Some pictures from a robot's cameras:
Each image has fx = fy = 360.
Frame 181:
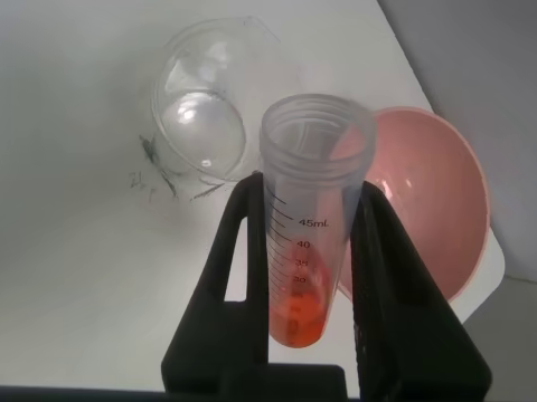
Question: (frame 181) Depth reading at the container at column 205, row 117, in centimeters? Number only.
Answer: 27.8

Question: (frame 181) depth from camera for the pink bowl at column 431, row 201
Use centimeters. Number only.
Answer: 30.7

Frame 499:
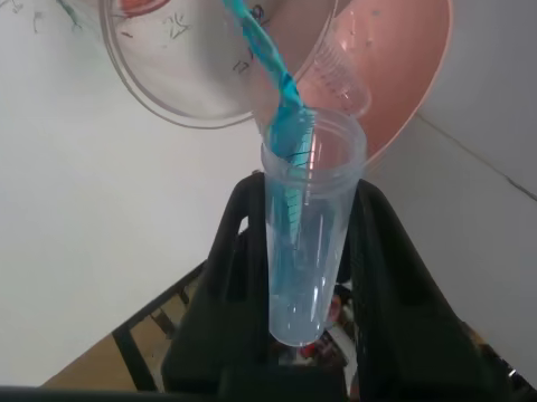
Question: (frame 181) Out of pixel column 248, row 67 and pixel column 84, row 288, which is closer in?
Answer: pixel column 84, row 288

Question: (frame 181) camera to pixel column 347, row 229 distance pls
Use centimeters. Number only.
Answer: 11.6

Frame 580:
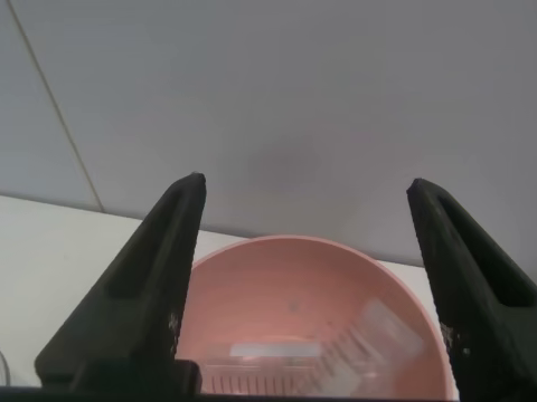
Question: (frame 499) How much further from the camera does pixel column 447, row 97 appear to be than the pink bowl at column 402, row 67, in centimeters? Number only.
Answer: 9.0

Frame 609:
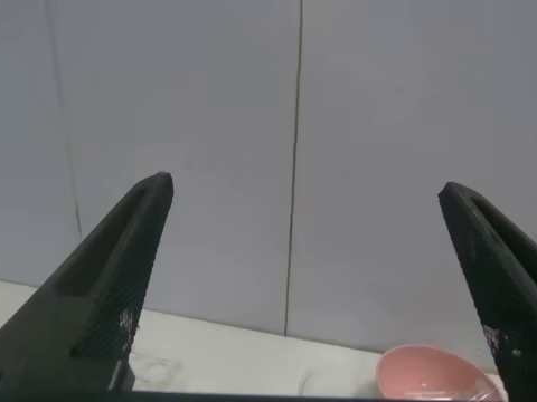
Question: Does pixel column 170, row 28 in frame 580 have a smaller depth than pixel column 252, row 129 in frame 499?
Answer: yes

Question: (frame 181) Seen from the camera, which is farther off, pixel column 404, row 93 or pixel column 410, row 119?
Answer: pixel column 404, row 93

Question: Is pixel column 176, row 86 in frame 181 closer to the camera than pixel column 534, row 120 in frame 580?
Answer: no

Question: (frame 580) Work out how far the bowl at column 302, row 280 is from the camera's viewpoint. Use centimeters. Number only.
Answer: 24.0

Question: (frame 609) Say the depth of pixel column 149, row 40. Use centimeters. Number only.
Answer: 53.5

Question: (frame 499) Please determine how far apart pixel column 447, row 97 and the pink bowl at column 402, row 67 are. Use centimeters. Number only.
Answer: 12.1

